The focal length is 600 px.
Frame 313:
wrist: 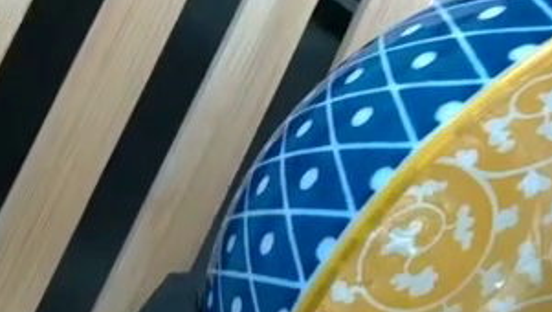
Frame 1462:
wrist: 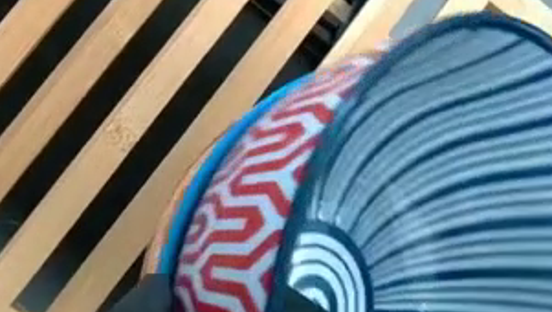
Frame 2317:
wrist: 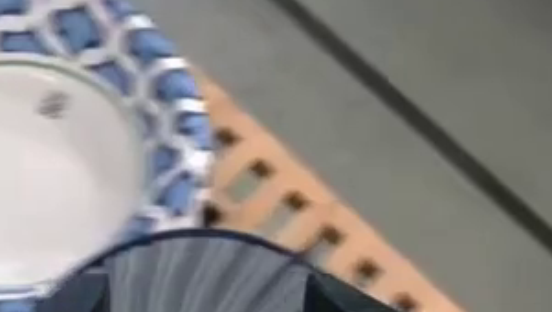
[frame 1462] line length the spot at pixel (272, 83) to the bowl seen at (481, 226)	121 millimetres
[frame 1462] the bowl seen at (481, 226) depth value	159 millimetres
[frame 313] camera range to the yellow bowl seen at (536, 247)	150 millimetres
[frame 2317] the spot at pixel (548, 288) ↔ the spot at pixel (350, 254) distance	1513 millimetres
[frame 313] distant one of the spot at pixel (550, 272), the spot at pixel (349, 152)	the spot at pixel (550, 272)
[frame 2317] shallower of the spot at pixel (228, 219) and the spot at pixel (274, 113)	the spot at pixel (228, 219)
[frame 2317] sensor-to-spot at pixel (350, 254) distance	337 millimetres
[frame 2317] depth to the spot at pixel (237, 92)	1681 millimetres
